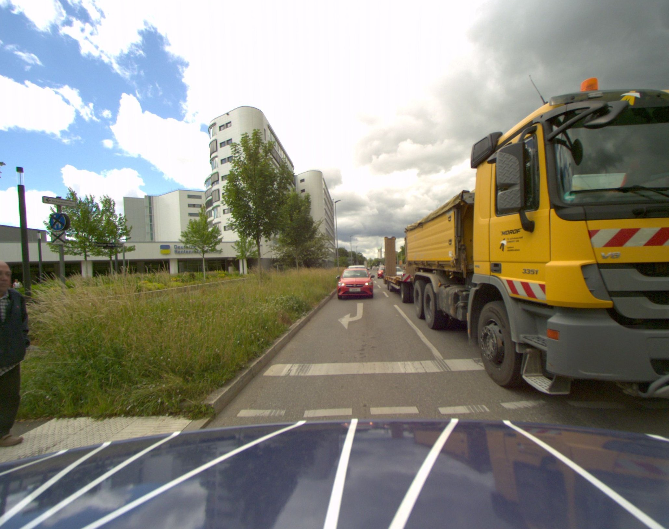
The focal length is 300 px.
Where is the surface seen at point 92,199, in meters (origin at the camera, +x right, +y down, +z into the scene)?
(-16.15, -4.30, 21.20)

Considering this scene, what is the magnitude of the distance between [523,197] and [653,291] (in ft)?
4.32

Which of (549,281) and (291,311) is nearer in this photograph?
(549,281)

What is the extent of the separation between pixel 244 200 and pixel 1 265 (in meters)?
53.8

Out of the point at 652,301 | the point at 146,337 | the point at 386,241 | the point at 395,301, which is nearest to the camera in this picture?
the point at 652,301

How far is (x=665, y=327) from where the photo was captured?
2.25 metres

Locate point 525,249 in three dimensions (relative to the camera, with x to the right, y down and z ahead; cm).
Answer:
(180, -14, 267)

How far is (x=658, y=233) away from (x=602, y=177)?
87.1 inches

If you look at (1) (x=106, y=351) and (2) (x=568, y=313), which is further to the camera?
(1) (x=106, y=351)

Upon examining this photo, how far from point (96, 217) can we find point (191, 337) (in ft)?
72.6

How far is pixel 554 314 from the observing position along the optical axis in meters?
2.40

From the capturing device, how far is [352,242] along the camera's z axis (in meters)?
66.2

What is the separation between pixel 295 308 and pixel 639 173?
25.4 ft

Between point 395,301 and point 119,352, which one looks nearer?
point 119,352

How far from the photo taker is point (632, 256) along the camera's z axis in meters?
2.35

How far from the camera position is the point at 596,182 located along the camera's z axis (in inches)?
157

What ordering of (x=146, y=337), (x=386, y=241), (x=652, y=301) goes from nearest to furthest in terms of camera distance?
(x=652, y=301)
(x=146, y=337)
(x=386, y=241)

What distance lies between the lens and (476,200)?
3.83m

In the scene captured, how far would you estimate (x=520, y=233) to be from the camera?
9.04ft

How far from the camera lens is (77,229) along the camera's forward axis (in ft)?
71.4

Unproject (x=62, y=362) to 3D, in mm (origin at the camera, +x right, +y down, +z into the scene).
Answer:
(-3471, 1262, 4026)

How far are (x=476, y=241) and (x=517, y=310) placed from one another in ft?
3.72

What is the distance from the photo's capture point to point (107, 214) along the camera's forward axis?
2402cm
